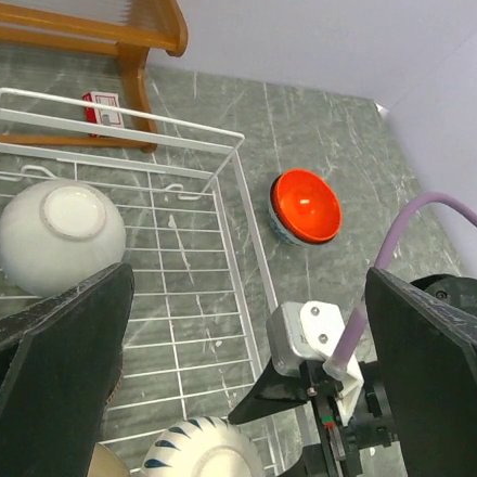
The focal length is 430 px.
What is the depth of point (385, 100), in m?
1.007
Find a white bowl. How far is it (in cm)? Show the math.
Location: (61, 230)
Opposite edges: (0, 264), (111, 204)
Span in the image = sqrt((111 - 0)^2 + (264 - 204)^2) = 126 px
True span: about 10.8 cm
Depth = focal length * true span / span in the image = 430 * 10.8 / 126 = 36.9 cm
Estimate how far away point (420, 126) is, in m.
0.969
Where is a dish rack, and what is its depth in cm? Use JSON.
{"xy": [191, 358], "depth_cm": 47.8}
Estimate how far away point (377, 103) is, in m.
1.012
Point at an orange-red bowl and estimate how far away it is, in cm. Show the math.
Location: (304, 201)
Opposite edges: (284, 172), (329, 240)
Span in the image = sqrt((329 - 284)^2 + (240 - 172)^2) = 82 px
True span: about 11.5 cm
Depth = focal length * true span / span in the image = 430 * 11.5 / 82 = 60.3 cm
